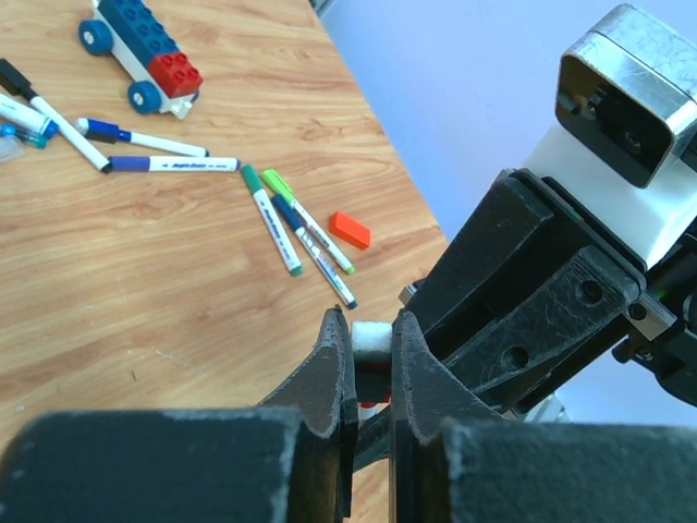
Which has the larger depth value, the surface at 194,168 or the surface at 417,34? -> The surface at 417,34.
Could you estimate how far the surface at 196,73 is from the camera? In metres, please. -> Roughly 0.437 meters.
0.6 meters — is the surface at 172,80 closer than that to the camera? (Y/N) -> Y.
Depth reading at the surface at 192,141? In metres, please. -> Roughly 0.463 meters.
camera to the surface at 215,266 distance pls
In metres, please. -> Roughly 0.415 meters.
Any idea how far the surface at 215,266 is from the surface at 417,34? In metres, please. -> Roughly 0.502 meters.
